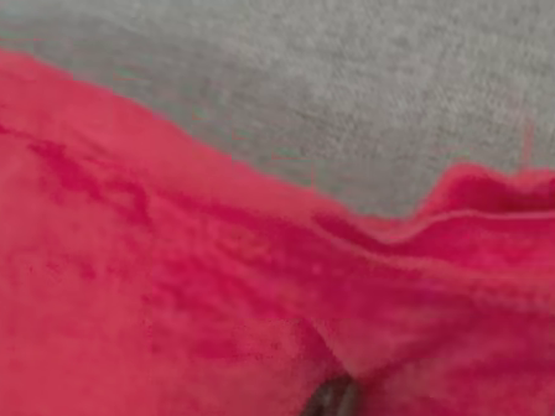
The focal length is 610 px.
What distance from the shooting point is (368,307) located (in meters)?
0.095

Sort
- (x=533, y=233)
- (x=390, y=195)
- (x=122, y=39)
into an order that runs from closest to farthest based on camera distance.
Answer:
(x=533, y=233) → (x=390, y=195) → (x=122, y=39)

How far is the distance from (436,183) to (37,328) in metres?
0.072

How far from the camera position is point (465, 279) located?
0.087m

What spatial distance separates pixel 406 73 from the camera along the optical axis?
0.113 m

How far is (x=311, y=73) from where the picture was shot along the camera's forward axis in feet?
0.396

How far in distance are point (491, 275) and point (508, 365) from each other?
14 millimetres

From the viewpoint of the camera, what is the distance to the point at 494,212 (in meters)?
0.091

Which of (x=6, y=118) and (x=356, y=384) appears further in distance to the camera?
(x=6, y=118)

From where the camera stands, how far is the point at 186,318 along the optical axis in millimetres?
109

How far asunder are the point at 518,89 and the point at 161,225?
2.57 inches

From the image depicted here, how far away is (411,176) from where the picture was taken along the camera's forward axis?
0.107 meters

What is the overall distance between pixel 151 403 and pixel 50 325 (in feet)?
0.075

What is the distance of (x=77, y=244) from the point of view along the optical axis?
0.118 m

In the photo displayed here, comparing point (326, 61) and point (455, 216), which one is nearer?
point (455, 216)

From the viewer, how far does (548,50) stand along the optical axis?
0.104 metres

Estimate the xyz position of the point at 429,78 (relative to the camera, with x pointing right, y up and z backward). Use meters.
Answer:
(0.027, 0.024, -0.111)

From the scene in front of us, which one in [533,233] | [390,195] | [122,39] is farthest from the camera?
[122,39]

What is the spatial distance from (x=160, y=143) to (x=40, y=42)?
5.0 cm

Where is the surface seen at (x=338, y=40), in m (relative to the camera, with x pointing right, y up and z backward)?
(0.012, 0.031, -0.121)

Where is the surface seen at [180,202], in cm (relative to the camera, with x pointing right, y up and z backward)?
(-1.5, 0.1, -11.1)

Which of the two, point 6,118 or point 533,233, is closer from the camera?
point 533,233
